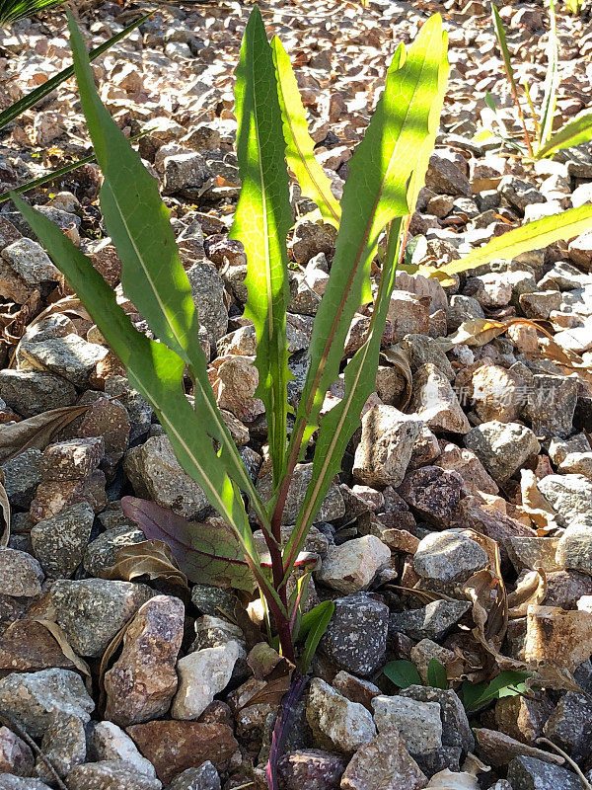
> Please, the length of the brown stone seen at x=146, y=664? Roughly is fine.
4 cm
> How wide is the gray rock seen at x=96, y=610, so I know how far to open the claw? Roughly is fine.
2 cm
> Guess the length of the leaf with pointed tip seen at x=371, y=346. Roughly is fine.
18 cm
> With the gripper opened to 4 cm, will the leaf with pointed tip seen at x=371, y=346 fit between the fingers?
yep
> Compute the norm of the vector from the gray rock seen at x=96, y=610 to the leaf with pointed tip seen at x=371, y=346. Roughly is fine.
12 cm
